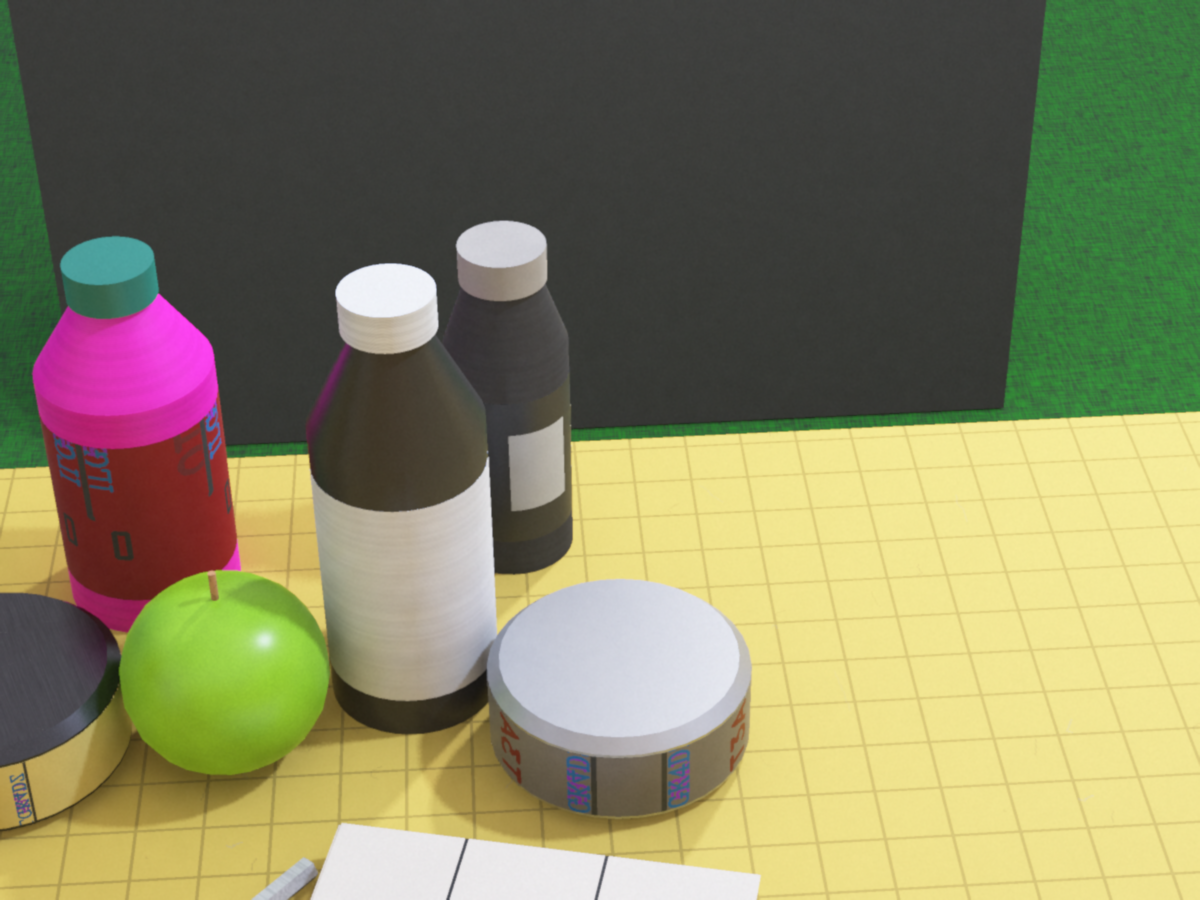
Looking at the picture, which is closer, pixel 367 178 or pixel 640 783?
pixel 640 783

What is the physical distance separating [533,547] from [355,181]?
1289 mm

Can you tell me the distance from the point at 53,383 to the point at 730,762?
0.253 meters

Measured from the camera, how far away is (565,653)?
76.9 centimetres

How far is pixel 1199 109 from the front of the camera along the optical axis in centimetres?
277.3

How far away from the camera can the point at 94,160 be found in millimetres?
2070

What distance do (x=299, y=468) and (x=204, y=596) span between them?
16.3 cm

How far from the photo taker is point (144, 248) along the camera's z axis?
0.785 m

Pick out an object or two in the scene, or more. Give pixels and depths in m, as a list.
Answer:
- bottle (517, 390): 0.811 m

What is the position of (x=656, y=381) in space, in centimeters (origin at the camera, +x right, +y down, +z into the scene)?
(5.3, -6.4, 224.3)

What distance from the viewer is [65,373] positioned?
0.783m

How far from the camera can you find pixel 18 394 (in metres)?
2.333

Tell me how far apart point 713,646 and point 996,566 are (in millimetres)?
138

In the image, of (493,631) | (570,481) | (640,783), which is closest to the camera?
(640,783)

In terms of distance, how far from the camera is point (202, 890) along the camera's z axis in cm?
73.5

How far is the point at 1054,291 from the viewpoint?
246.0 cm

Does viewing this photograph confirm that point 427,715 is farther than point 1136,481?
No

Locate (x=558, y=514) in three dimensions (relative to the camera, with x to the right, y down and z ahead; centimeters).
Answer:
(-1.5, 2.3, 85.1)
